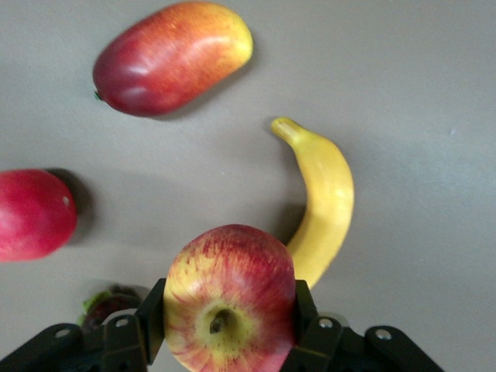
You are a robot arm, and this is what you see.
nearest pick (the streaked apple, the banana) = streaked apple
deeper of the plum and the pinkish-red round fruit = plum
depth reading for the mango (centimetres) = 20.2
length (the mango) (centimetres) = 11.5
